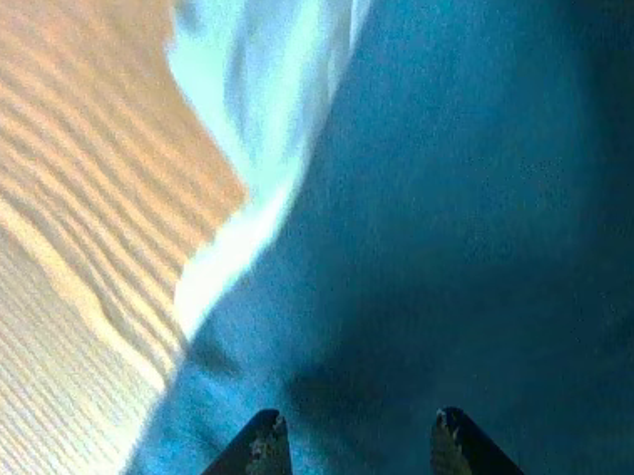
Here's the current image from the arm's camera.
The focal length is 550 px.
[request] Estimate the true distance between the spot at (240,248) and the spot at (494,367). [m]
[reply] 0.09 meters.
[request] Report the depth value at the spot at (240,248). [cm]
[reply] 18 centimeters.
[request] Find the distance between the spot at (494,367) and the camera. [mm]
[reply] 159 millimeters.
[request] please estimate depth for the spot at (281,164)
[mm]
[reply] 175 millimeters.
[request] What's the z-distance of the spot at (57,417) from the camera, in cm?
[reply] 21 centimeters.
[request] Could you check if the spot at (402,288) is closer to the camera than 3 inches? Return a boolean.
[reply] False
